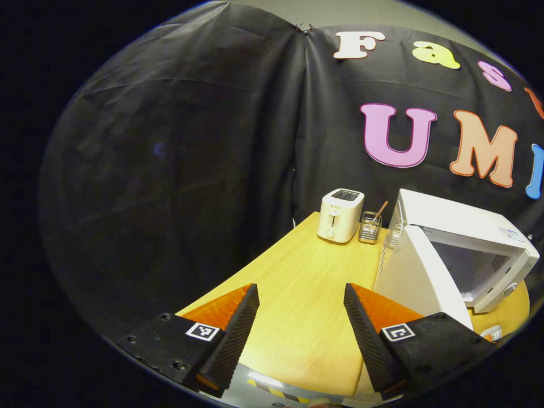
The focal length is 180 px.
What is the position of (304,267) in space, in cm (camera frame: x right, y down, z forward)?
(8.6, 20.3, 47.2)

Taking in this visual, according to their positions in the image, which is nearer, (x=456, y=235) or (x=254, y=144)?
(x=456, y=235)

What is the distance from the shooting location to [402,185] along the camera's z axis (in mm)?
595

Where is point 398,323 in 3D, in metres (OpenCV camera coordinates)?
(0.067, 0.078, 0.061)

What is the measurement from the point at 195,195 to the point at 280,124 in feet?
1.567

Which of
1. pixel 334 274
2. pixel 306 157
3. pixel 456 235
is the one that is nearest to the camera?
pixel 456 235

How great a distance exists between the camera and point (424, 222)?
22.5cm

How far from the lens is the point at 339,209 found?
0.543m

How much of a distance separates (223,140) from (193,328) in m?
0.570

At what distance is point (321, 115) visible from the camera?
0.709 m

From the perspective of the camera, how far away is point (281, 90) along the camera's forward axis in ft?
2.118

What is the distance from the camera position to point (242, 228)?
2.241ft

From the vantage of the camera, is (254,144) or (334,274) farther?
(254,144)

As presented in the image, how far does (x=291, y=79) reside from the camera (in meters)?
0.640

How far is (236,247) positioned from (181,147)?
452mm

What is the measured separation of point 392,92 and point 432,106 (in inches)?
7.03

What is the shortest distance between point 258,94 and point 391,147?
0.580 m

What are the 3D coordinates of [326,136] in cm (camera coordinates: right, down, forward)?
(23.1, -34.8, 73.4)

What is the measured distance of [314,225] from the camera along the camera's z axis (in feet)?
2.358

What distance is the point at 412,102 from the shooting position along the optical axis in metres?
0.437

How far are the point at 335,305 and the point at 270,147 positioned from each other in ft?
2.211

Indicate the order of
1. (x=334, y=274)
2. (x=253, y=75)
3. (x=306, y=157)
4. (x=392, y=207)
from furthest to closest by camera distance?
(x=306, y=157) → (x=392, y=207) → (x=253, y=75) → (x=334, y=274)

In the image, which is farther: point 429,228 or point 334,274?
point 334,274
